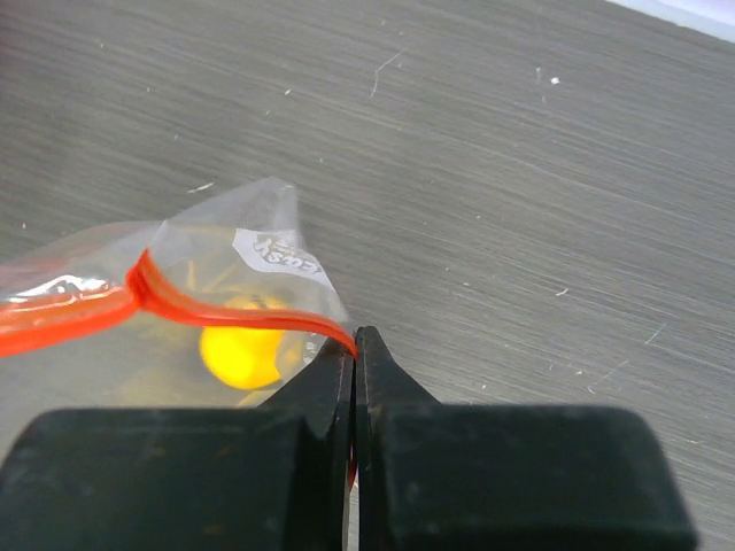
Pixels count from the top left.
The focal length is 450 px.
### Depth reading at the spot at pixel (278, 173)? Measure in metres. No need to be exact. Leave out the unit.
0.42

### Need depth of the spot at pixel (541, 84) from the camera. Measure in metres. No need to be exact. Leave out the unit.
0.44

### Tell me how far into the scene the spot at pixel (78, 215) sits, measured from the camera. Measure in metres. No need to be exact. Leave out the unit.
0.40

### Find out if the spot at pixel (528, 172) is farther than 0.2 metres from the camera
yes

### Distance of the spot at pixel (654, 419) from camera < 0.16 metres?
no

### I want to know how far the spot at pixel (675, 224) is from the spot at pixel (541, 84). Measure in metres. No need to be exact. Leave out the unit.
0.19

